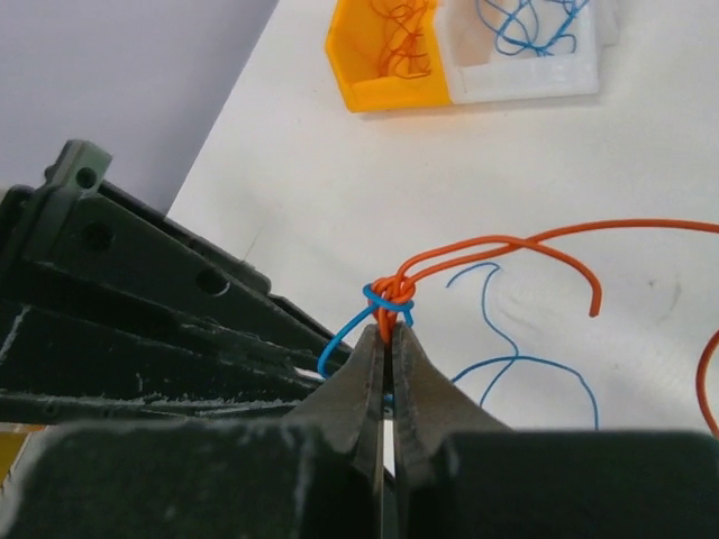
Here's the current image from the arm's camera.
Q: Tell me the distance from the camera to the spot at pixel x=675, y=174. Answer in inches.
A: approx. 12.3 in
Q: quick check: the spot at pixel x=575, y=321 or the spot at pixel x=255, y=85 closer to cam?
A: the spot at pixel x=575, y=321
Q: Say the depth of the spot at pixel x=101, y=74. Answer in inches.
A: approx. 25.5 in
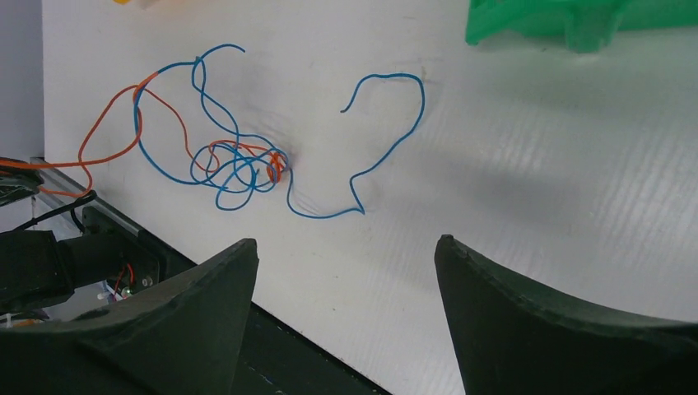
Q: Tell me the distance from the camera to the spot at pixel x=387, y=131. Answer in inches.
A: approx. 9.9 in
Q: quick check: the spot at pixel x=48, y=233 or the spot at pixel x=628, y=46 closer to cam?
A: the spot at pixel x=628, y=46
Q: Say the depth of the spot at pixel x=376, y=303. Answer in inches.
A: approx. 10.7 in
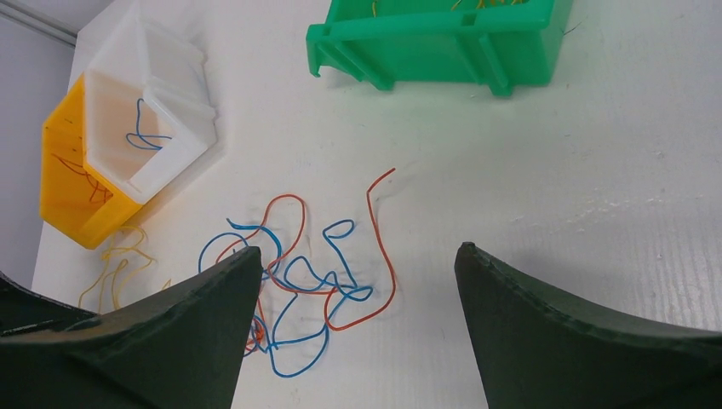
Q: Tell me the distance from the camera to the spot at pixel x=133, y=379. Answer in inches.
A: approx. 2.6 in
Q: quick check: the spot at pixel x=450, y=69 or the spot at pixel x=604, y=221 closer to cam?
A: the spot at pixel x=604, y=221
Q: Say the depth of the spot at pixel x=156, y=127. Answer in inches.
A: approx. 18.4 in
